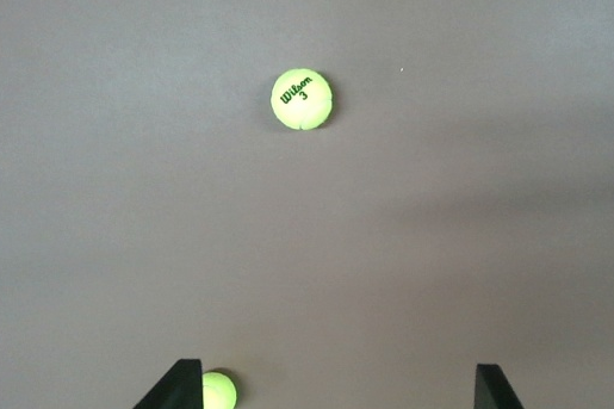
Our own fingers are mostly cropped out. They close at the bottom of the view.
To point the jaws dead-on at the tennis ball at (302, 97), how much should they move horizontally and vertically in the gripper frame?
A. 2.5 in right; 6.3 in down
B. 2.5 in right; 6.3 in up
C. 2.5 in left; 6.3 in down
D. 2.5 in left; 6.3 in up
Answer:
D. 2.5 in left; 6.3 in up
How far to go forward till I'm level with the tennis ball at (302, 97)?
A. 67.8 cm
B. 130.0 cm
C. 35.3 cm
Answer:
C. 35.3 cm
